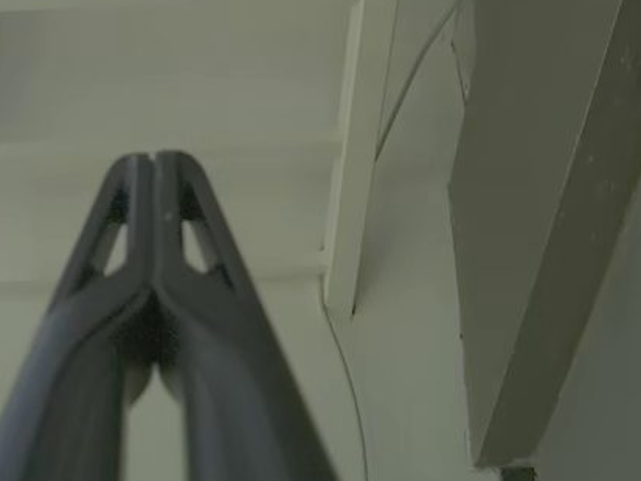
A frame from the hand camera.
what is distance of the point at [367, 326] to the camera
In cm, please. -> 108.1
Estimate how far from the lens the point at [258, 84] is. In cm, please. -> 108.2
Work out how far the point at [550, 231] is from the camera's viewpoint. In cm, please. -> 85.4
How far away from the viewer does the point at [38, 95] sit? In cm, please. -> 100.8
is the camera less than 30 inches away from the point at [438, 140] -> no
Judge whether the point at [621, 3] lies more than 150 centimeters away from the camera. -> no
